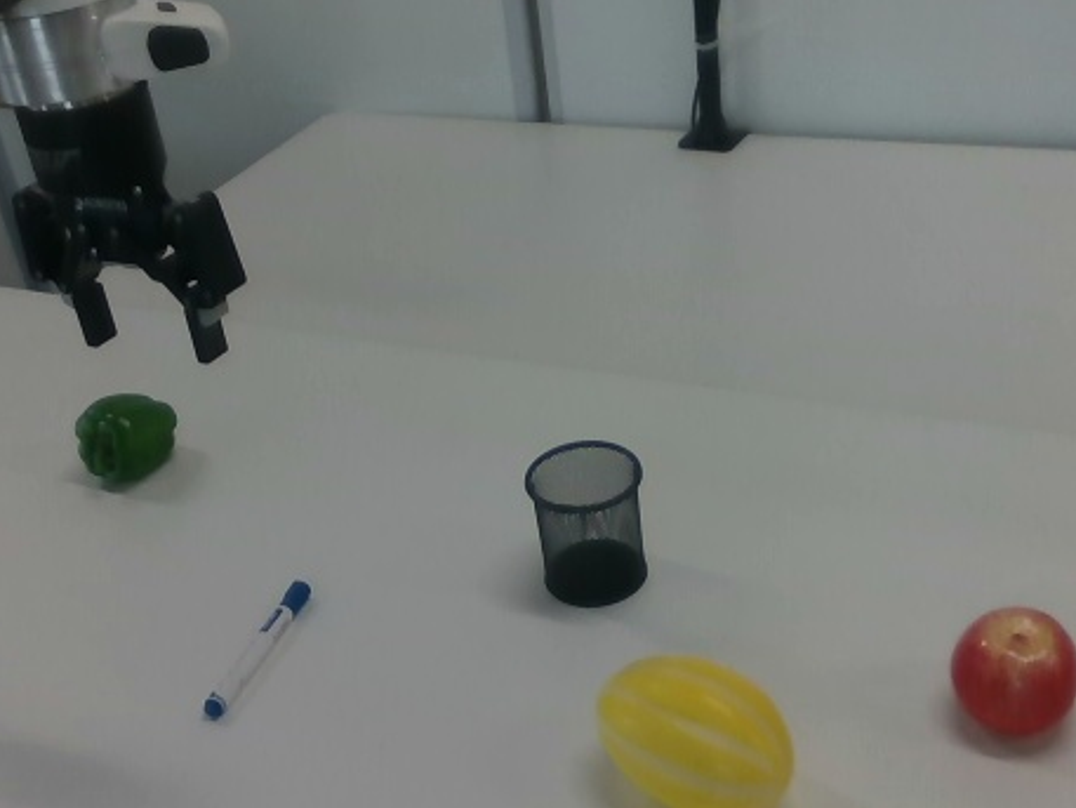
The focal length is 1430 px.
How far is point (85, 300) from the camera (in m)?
0.895
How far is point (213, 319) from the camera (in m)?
0.854
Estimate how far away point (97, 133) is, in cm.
79.0
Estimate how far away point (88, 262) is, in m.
0.875
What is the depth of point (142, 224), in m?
0.826
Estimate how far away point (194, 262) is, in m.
0.820
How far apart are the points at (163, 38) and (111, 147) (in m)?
0.067
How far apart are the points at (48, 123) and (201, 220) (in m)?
0.097
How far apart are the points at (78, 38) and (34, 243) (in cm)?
16.6
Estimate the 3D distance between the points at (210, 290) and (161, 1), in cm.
16.5
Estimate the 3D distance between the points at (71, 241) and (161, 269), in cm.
6.7
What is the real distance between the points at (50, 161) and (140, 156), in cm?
4.9
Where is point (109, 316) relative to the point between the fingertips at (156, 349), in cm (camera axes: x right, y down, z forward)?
-3.5, -2.2, 2.0
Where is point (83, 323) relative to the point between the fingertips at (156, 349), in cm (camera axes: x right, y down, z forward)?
-4.7, -1.7, 0.6
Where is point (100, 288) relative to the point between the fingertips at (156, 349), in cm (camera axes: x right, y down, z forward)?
-3.8, -3.9, 1.0
